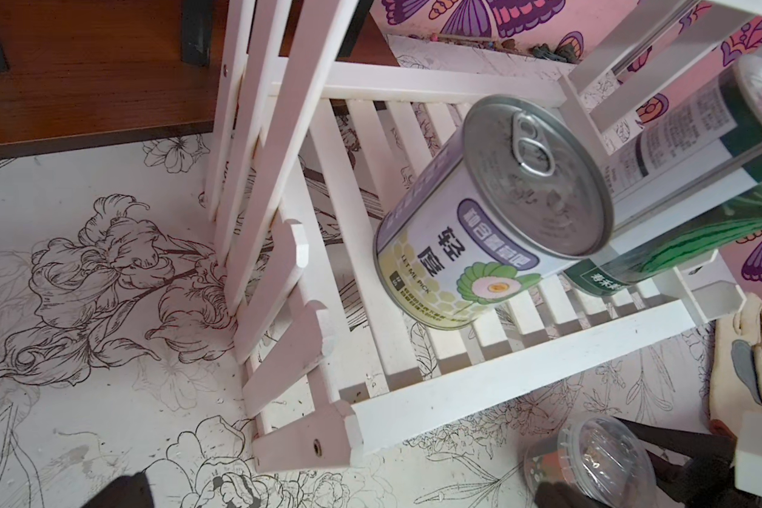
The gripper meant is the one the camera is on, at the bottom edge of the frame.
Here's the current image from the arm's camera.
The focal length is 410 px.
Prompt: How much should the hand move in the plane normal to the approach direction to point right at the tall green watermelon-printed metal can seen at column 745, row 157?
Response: Right: 17.8 centimetres, then up: 4.8 centimetres.

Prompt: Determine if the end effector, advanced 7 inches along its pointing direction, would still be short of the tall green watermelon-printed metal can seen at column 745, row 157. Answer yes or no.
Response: No.

